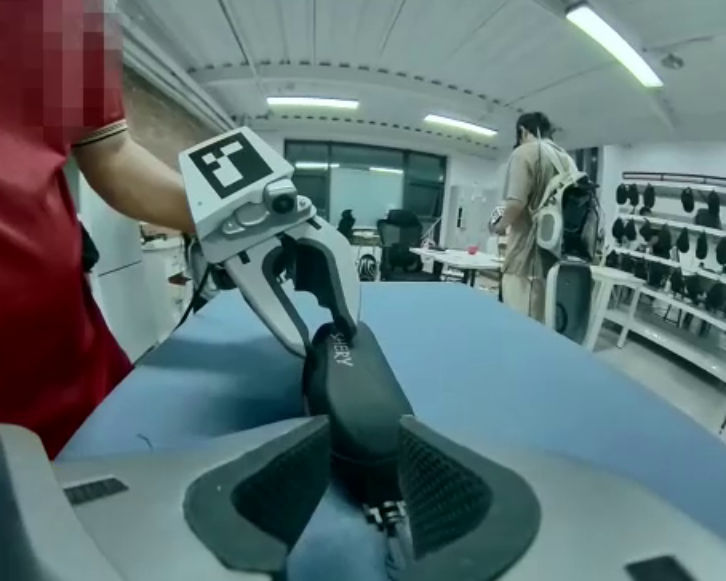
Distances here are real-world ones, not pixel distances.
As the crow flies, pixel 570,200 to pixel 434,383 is 121.5 centimetres.
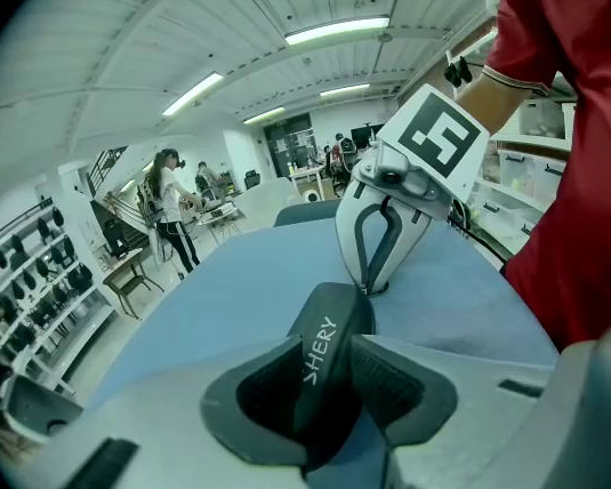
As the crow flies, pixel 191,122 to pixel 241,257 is 542.1 centimetres.
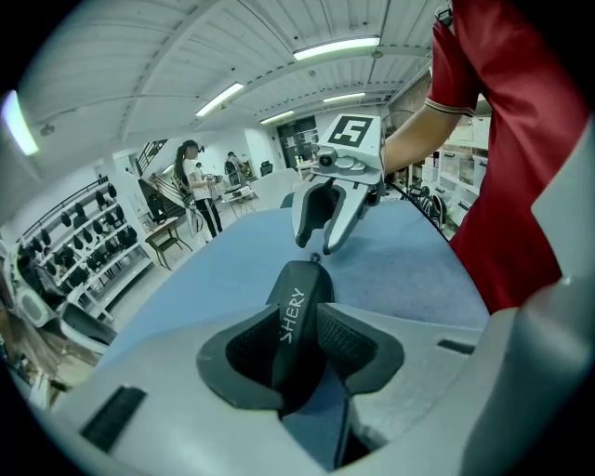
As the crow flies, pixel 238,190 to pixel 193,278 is 193.5 centimetres.
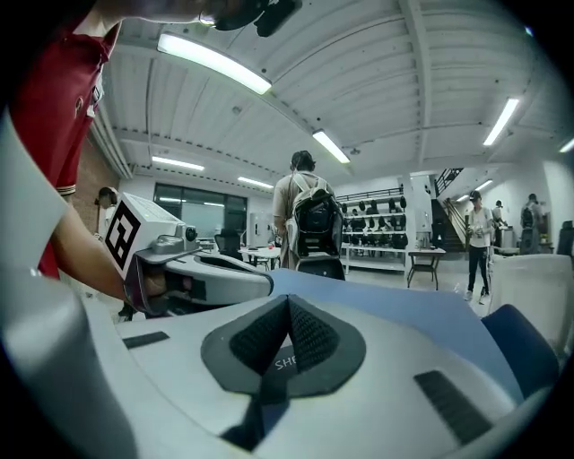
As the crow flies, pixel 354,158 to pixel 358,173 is 100.1 centimetres.
